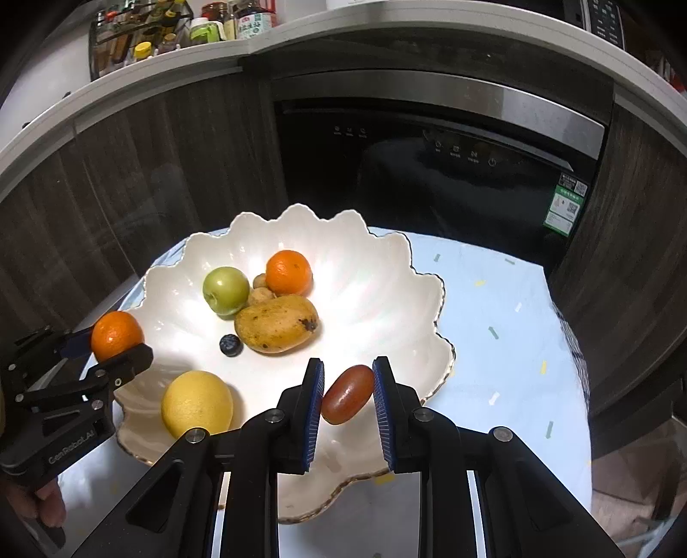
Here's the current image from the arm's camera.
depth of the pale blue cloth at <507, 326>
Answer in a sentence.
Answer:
The range from the camera to the pale blue cloth at <507, 326> is 0.234 metres.
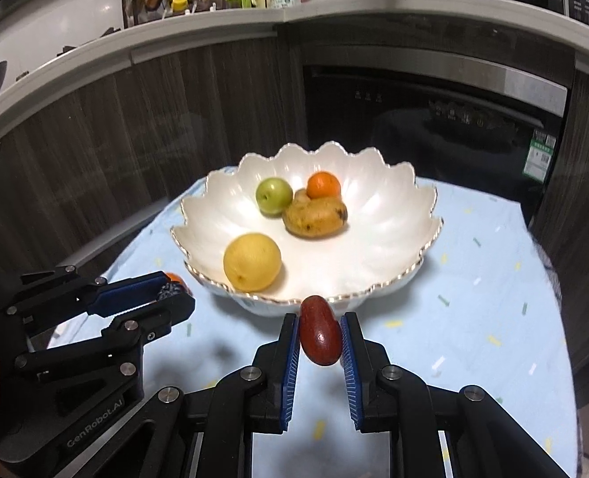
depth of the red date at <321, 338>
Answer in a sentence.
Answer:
The range from the camera to the red date at <321, 338> is 0.105 metres.
